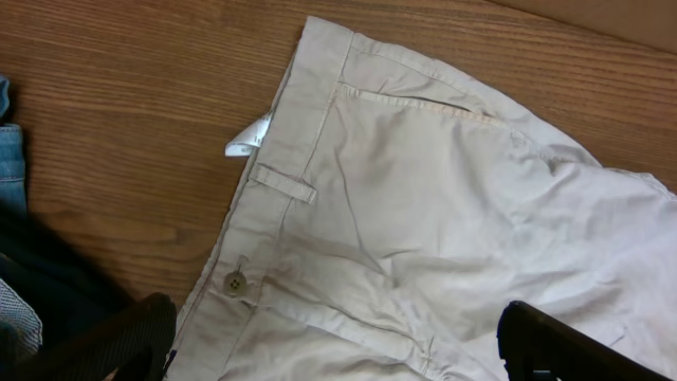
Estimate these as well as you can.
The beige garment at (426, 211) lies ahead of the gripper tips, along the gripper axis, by 19.7 cm.
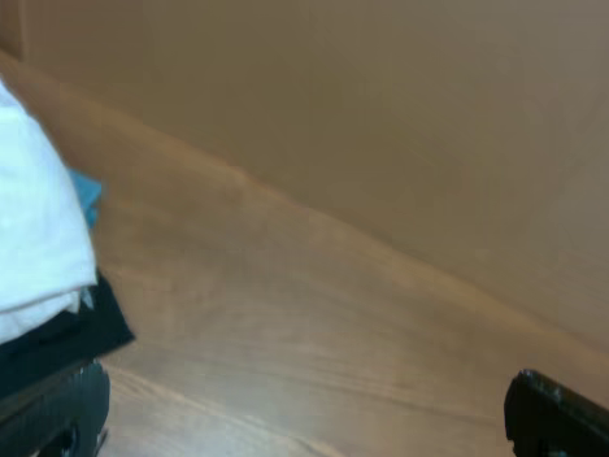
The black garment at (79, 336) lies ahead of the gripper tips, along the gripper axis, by 28.3 cm.
